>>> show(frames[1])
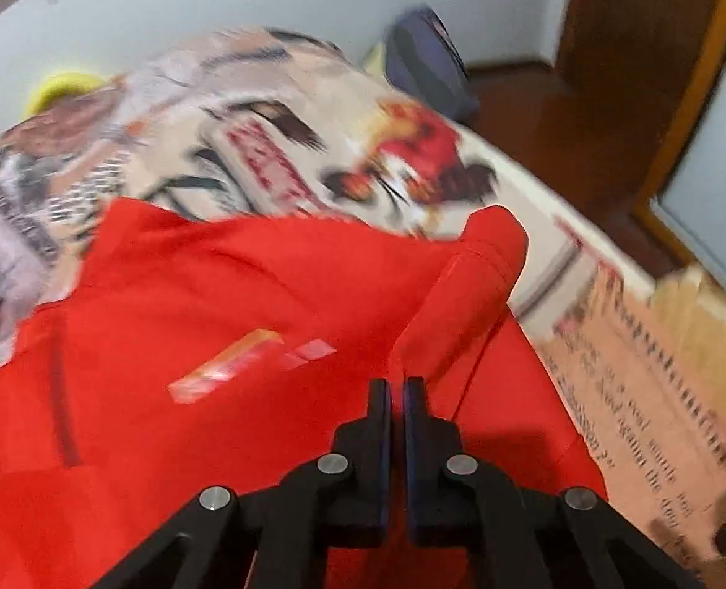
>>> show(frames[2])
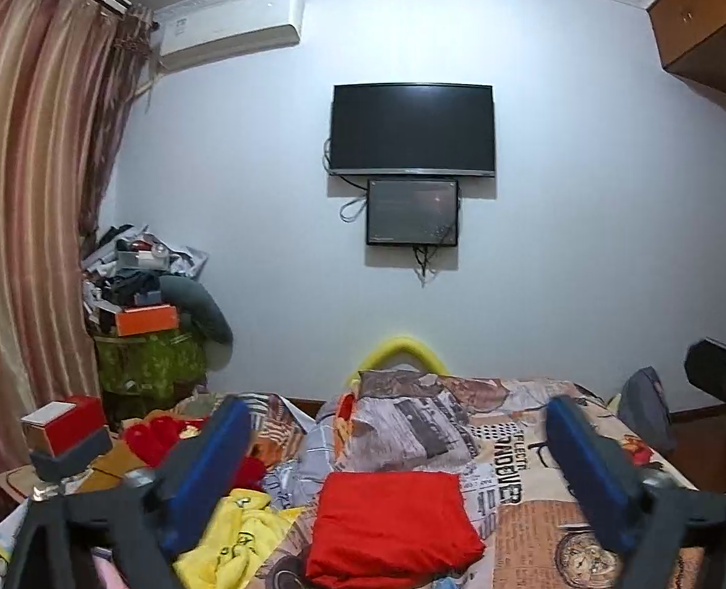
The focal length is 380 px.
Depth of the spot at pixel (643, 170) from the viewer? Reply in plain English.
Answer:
Somewhere near 144 centimetres.
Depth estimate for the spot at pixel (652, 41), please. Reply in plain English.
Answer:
About 132 centimetres from the camera.
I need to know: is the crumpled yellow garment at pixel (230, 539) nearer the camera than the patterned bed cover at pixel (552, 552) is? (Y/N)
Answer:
N
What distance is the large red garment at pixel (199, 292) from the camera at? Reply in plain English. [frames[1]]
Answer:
Its depth is about 20 centimetres.
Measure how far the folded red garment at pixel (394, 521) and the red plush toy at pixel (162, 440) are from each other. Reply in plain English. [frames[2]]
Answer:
About 45 centimetres apart.
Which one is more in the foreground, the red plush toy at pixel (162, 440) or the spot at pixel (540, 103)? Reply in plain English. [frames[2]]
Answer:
Should be the red plush toy at pixel (162, 440).
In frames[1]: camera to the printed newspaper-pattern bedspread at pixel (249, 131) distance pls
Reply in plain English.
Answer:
That's 32 centimetres.
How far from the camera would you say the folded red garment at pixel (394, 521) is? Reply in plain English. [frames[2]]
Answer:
49 centimetres or so.
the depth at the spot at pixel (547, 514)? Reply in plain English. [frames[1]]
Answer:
Looks like 6 centimetres.
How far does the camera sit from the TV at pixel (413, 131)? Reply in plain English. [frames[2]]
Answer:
Estimated at 150 centimetres.
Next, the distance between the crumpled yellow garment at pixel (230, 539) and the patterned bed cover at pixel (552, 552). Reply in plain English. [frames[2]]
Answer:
44 centimetres or so.
